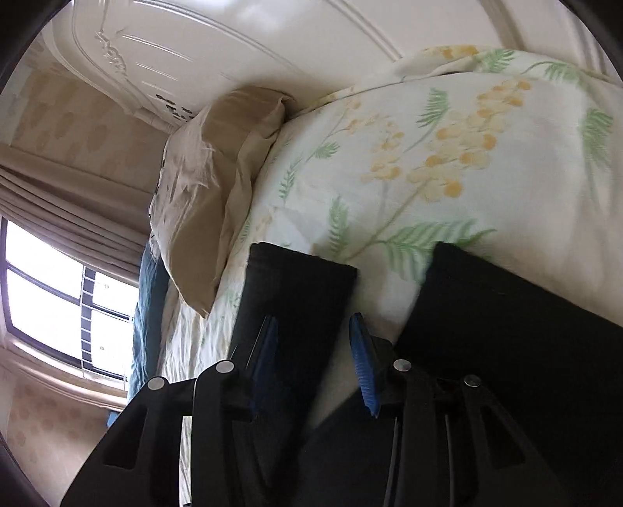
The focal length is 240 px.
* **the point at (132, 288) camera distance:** 1.337 m
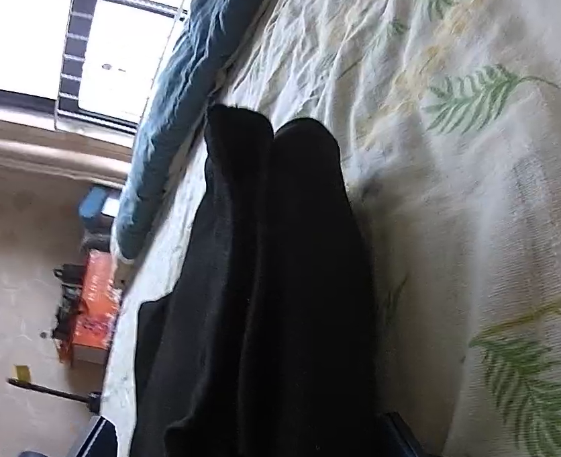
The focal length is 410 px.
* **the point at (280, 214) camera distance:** 0.131 m
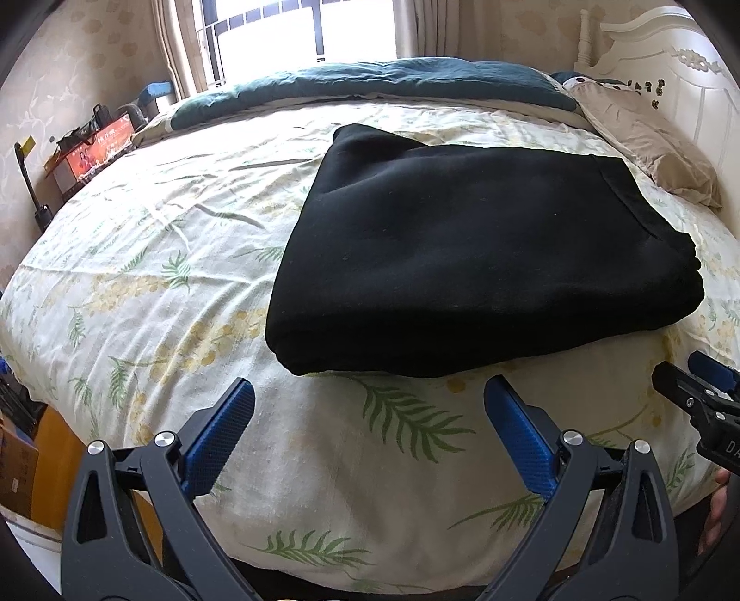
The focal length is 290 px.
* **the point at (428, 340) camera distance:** 0.111 m
